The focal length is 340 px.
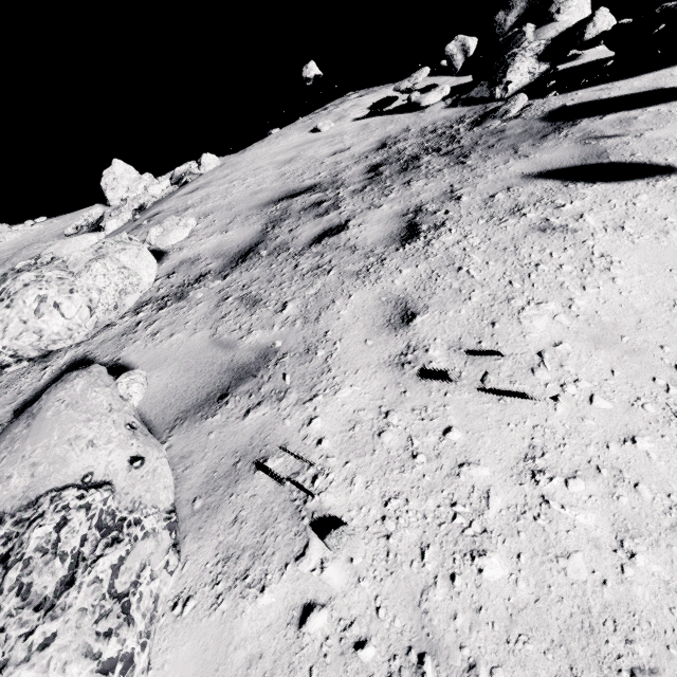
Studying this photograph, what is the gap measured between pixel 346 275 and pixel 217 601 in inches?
96.3

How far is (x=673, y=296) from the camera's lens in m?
2.08

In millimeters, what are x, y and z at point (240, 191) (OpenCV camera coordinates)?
(-1829, -2739, 6328)

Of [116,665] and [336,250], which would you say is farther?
[336,250]

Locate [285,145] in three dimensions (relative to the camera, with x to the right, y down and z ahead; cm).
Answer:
(-150, -541, 949)

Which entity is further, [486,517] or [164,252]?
[164,252]

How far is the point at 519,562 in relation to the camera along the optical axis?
1.22 metres

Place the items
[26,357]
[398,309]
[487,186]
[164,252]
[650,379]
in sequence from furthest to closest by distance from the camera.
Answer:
1. [164,252]
2. [487,186]
3. [26,357]
4. [398,309]
5. [650,379]

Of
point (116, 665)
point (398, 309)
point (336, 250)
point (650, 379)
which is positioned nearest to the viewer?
point (116, 665)

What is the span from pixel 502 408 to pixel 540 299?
0.93 metres

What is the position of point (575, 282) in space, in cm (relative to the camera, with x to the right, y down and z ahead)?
(160, -37, 228)

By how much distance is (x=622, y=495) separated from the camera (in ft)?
4.40

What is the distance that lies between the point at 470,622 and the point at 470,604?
0.16 ft

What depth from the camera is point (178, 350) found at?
2.97m

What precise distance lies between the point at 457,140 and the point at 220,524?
6282mm

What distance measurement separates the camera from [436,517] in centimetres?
138

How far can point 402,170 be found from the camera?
5.18 meters

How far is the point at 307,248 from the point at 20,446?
2.96 m

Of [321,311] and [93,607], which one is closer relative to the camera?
[93,607]

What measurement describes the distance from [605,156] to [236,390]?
14.5 ft

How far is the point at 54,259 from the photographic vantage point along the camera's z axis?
10.8ft

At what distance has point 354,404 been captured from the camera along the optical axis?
189 cm

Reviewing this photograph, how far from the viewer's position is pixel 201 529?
1.55 meters
